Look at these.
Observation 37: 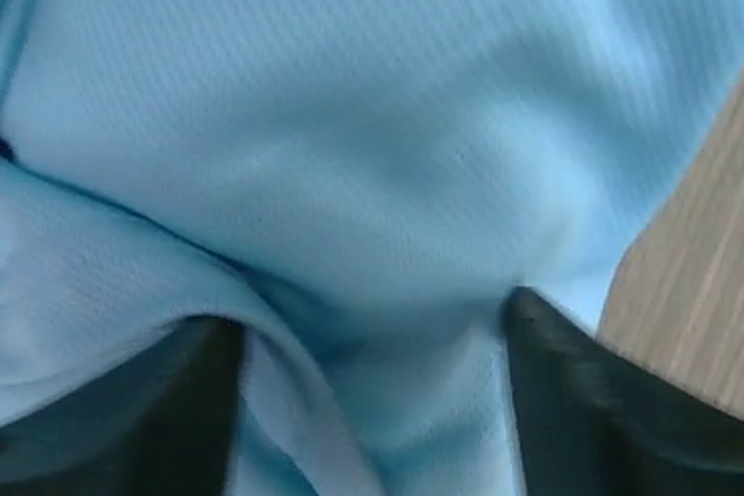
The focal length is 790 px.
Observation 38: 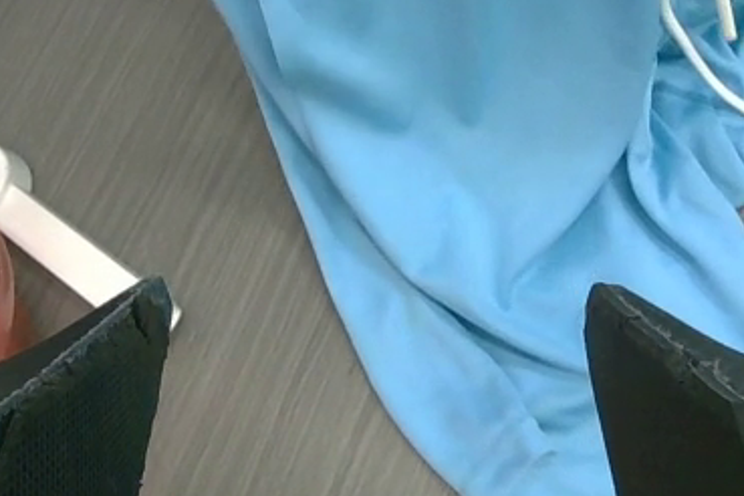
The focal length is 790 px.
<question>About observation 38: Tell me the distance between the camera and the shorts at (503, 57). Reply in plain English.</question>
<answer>Looking through the camera, the shorts at (503, 57) are about 16.3 inches away.</answer>
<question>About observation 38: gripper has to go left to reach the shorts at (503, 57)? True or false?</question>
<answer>False.</answer>
